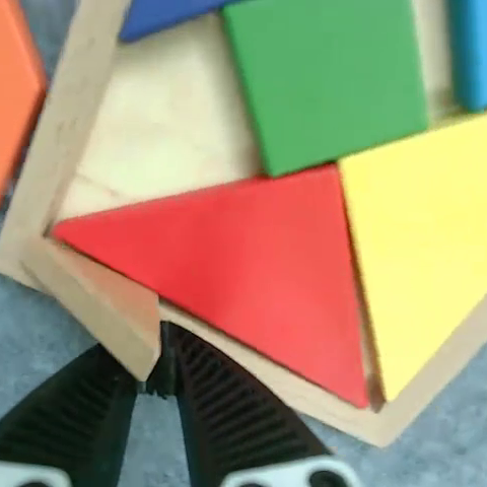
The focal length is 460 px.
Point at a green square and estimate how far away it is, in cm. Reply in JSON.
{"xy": [330, 68], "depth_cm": 9.4}
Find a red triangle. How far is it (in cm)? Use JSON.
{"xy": [251, 254], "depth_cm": 11.0}
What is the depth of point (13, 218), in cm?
11.0
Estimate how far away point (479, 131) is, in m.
0.098
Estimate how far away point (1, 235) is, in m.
0.112
